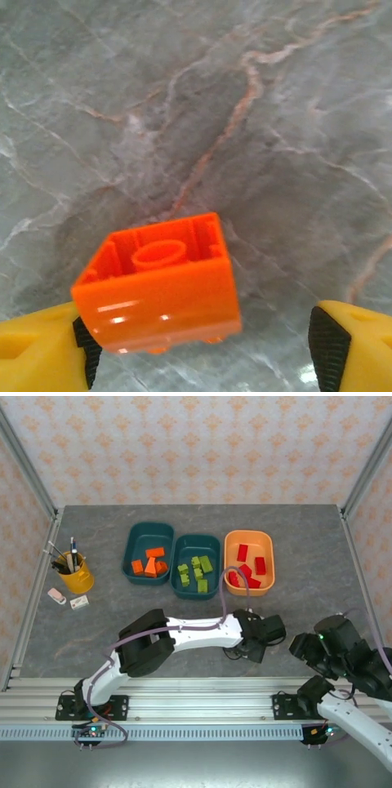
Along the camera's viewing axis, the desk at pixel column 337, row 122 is 3.4 in out.
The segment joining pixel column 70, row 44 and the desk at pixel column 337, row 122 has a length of 2.8 in.
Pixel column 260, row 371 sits 4.1 in from the camera.
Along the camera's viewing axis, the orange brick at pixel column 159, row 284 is 2.5 in out.
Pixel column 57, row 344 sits 2.6 in from the camera.
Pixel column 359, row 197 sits 3.6 in from the camera.
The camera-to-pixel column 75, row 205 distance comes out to 3.6 in.
